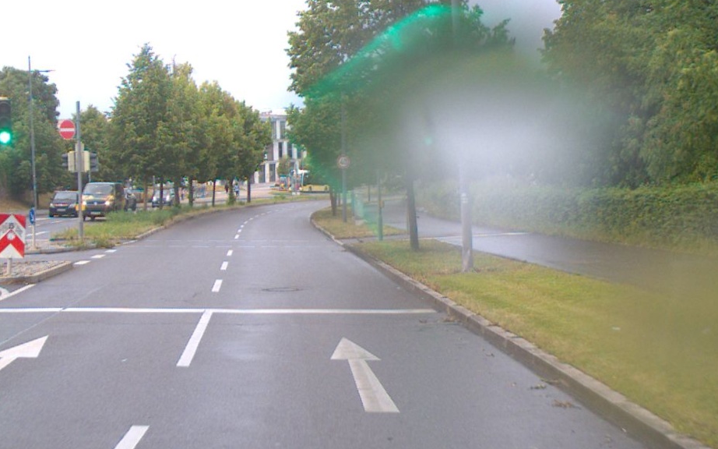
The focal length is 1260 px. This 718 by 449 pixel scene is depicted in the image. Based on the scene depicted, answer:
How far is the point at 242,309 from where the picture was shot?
1588 cm

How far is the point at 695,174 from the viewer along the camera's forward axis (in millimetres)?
27044

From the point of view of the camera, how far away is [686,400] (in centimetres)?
852

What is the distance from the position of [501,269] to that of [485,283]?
12.2 feet

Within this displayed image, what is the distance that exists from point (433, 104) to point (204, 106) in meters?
46.7

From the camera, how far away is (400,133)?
29.3 meters

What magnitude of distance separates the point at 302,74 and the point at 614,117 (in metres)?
11.6

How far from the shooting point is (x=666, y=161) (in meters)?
29.4

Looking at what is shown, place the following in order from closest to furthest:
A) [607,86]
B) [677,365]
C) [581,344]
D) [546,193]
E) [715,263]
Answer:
[677,365] < [581,344] < [715,263] < [607,86] < [546,193]

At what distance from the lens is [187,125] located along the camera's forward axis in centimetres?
5979

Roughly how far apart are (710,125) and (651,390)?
20005 mm

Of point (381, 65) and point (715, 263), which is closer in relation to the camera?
point (715, 263)

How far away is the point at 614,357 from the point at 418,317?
201 inches

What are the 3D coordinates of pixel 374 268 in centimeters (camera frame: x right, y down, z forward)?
(29, 82, 2480)

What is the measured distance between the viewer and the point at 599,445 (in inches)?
301

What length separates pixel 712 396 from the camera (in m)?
8.65

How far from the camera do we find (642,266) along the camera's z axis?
2031cm

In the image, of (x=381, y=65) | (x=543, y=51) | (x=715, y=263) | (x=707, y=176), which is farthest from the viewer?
(x=543, y=51)

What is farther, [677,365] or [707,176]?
[707,176]

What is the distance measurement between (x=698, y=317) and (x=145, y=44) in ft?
165

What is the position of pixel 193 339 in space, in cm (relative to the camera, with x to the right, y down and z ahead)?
(-168, 111, 1280)

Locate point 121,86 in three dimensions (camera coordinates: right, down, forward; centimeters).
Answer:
(-1152, -640, 6066)

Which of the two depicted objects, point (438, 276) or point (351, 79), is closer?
point (438, 276)
